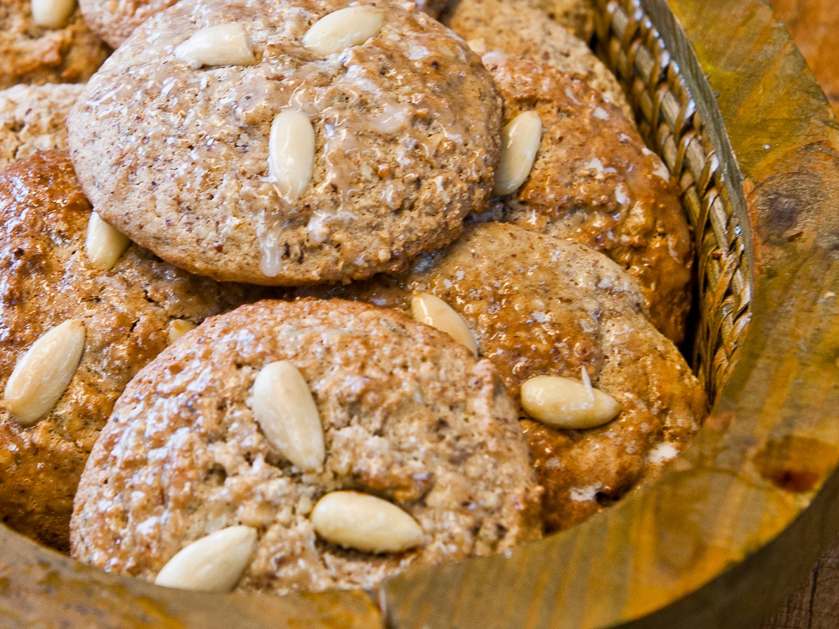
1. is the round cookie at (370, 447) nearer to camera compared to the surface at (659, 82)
yes
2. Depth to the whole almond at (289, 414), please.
31.4 cm
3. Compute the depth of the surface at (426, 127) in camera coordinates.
35.5 cm
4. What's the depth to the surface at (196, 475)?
31.5 cm
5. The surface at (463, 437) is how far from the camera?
31.7 cm
